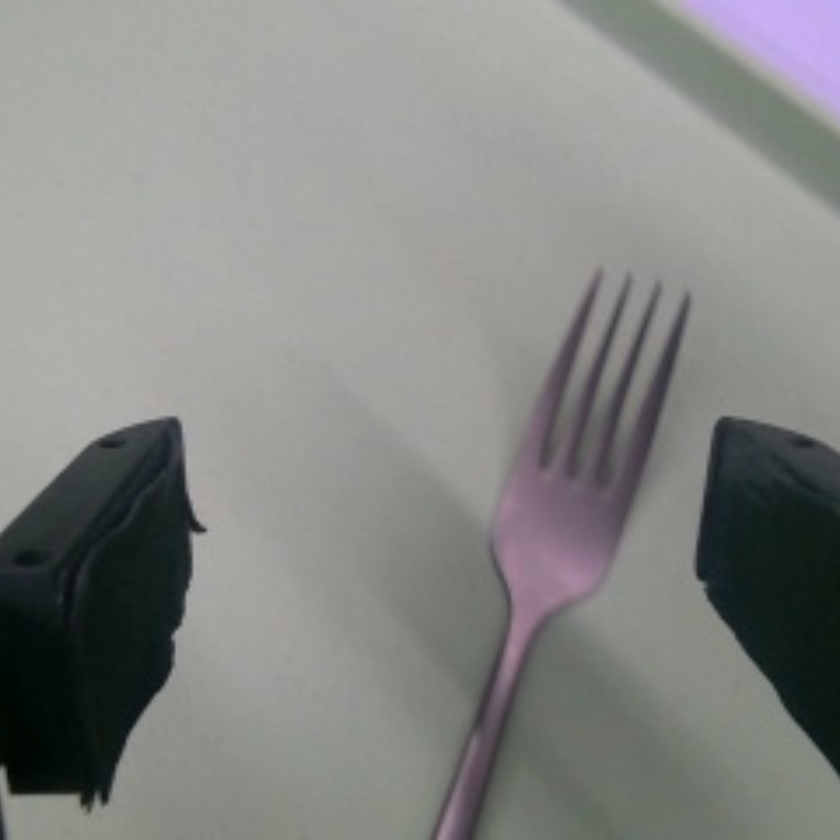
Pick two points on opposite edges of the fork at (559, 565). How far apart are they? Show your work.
True span ≈ 2.2 cm
Edge pixels: (493, 542), (598, 579)
Span in pixels = sqrt((598 - 493)^2 + (579 - 542)^2) = 111 px
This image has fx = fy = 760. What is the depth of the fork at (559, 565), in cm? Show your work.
Distance from the camera = focal length * true span / span in pixels = 760 * 2.2 / 111 = 15.1 cm
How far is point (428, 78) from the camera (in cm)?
18.5
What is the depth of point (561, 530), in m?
0.153
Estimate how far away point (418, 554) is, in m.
0.156
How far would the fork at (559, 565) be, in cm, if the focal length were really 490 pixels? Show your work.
Distance from the camera = focal length * true span / span in pixels = 490 * 2.2 / 111 = 9.7 cm
